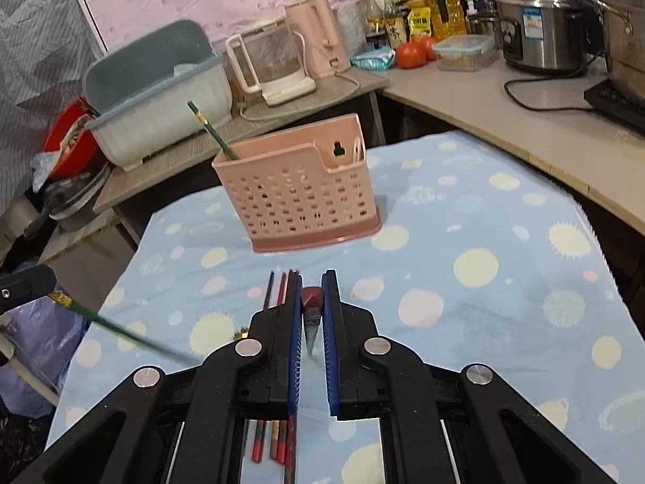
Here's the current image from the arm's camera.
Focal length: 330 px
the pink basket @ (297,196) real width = 18 centimeters
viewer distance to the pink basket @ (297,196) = 41 centimeters
